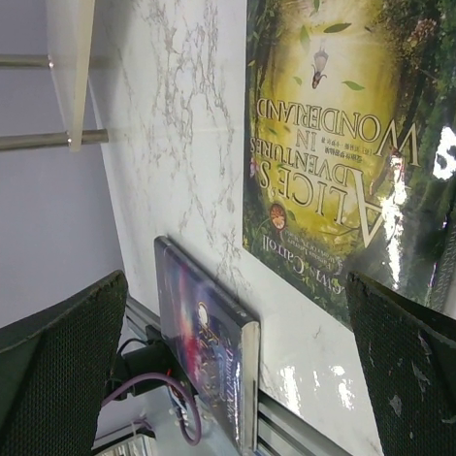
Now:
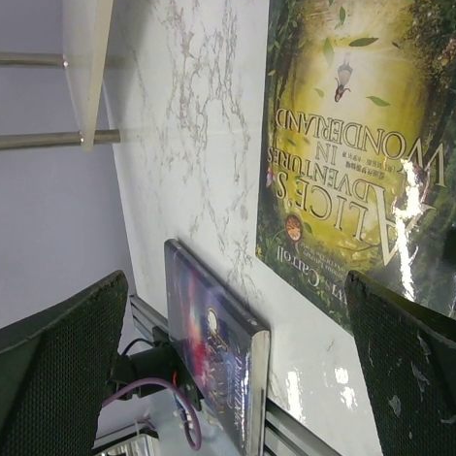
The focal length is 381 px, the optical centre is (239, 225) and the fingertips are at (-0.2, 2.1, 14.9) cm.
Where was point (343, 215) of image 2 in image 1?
[325, 201]
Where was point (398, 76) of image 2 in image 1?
[371, 59]
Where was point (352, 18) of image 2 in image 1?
[326, 5]
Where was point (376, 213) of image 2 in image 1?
[356, 197]
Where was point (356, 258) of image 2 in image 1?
[338, 242]
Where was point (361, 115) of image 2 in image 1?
[338, 100]
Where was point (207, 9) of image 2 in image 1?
[188, 4]
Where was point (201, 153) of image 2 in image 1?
[187, 149]
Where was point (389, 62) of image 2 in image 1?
[362, 46]
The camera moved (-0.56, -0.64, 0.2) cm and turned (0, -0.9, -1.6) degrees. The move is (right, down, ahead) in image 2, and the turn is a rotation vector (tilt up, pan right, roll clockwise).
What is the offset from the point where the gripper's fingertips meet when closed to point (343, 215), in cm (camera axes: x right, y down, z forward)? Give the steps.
In image 1: (325, 201)
Lens distortion: small
With the camera's turn undone = (325, 201) rotated by (0, 0.9, 1.6) degrees = (332, 203)
Disparity in y = 203 - 215 = -12 px
Pixels from centre = 203 - 225 = -22 px
Depth = (focal length · move down - pixels from centre · move ahead) / disparity = (381 · (-0.64) - (-22) · 0.2) / (-12) = (-243.84 - (-4.4)) / (-12) = -239.44 / (-12) = 20.0 cm
Right of the camera = (x - centre x) · depth / focal length = (343 - 239) · 20.0 / 381 = 5.5 cm
Down from the camera = (y - centre y) · depth / focal length = (215 - 225) · 20.0 / 381 = -0.5 cm
From the fingertips = (right, down, depth) - fingertips = (5.5, -0.5, 20.0) - (-0.2, 2.1, 14.9) = (5.7, -2.6, 5.1) cm
Between the fingers? no
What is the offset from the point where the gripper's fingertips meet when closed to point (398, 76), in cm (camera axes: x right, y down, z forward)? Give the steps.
In image 1: (371, 59)
Lens distortion: small
With the camera's turn undone = (371, 59) rotated by (0, 0.9, 1.6) degrees = (382, 62)
Disparity in x = 382 - 398 = -16 px
Pixels from centre = 382 - 239 = 143 px
Depth = (focal length · move right - pixels from centre · move ahead) / disparity = (381 · (-0.56) - 143 · 0.2) / (-16) = (-213.36 - 28.6) / (-16) = -241.96 / (-16) = 15.1 cm
Right of the camera = (x - centre x) · depth / focal length = (398 - 239) · 15.1 / 381 = 6.3 cm
Down from the camera = (y - centre y) · depth / focal length = (76 - 225) · 15.1 / 381 = -5.9 cm
From the fingertips = (right, down, depth) - fingertips = (6.3, -5.9, 15.1) - (-0.2, 2.1, 14.9) = (6.5, -8.0, 0.2) cm
Between the fingers? no
